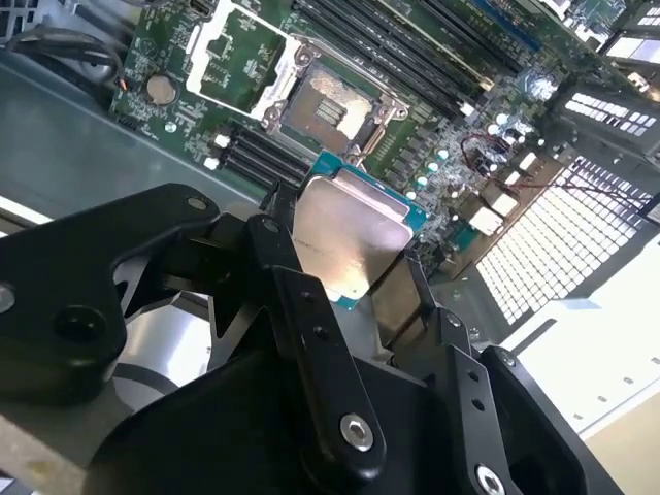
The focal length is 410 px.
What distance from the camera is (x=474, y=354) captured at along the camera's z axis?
0.11 meters

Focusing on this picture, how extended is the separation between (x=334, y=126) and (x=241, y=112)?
7.1cm

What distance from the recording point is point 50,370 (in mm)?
54

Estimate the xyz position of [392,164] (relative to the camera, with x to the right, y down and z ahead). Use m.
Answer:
(0.051, -0.066, 0.330)

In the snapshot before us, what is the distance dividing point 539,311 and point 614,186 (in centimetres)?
9.4

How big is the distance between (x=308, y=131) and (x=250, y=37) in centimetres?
7.7

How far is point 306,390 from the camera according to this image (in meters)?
0.07

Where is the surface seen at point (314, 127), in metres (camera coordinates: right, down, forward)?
(-0.012, -0.092, 0.314)

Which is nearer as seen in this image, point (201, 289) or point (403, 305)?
point (201, 289)

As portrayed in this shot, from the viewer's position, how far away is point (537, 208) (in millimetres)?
303

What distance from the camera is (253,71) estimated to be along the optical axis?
0.30m

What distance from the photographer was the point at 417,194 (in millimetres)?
344

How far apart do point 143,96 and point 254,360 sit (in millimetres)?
293

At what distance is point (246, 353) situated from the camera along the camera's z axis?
0.260ft

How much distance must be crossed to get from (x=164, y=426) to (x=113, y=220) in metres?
0.05

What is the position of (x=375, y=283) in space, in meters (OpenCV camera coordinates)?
(0.018, 0.014, 0.157)

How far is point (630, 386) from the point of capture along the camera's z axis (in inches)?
19.69

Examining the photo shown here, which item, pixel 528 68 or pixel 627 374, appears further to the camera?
pixel 627 374

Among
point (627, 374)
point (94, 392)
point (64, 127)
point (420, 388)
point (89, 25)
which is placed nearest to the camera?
point (94, 392)

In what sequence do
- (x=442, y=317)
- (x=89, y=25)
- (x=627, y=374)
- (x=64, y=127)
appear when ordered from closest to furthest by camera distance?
(x=442, y=317), (x=64, y=127), (x=89, y=25), (x=627, y=374)

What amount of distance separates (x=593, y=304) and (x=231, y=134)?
25.8cm

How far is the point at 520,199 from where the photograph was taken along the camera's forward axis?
1.056 feet

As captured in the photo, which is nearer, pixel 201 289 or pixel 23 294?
pixel 23 294
